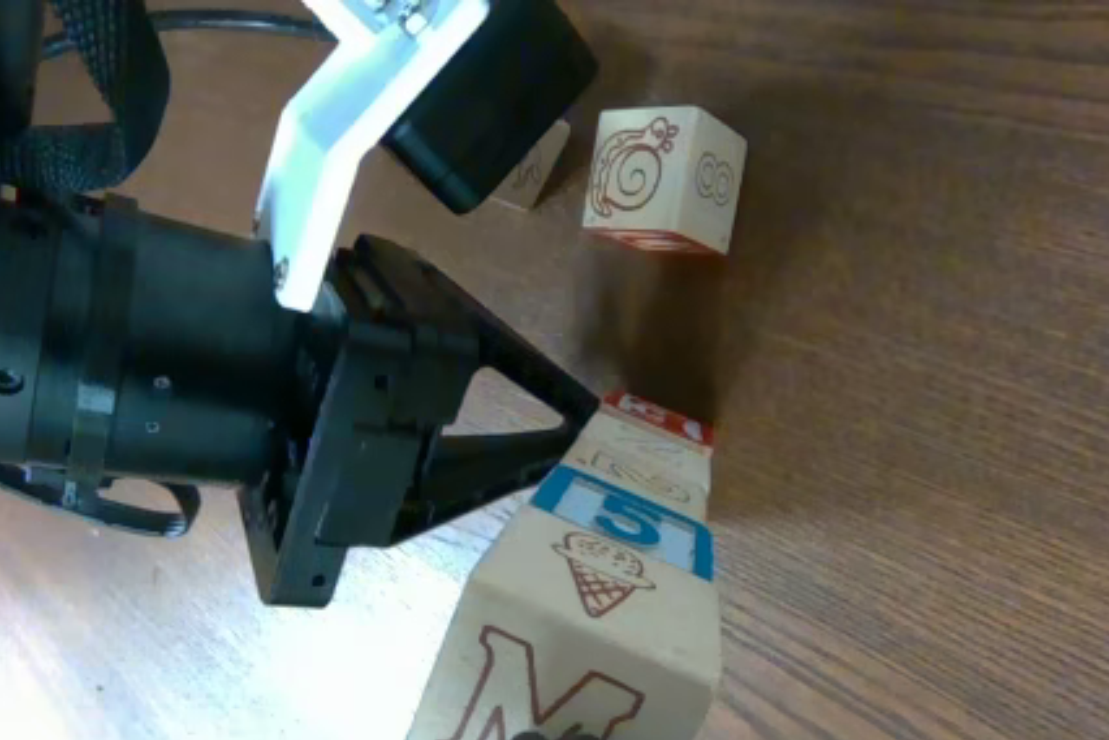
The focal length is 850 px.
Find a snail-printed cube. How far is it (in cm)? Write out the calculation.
Pixel: (670, 157)
Opposite edges: (591, 166), (738, 188)
Apparent size = sqrt((738 - 591)^2 + (188 - 166)^2) = 149 px
Actual size: about 3.9 cm
Depth = focal length * actual size / apparent size = 850 * 3.9 / 149 = 22.2 cm
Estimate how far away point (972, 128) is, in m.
0.194
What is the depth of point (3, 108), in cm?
14.0
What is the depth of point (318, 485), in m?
0.162
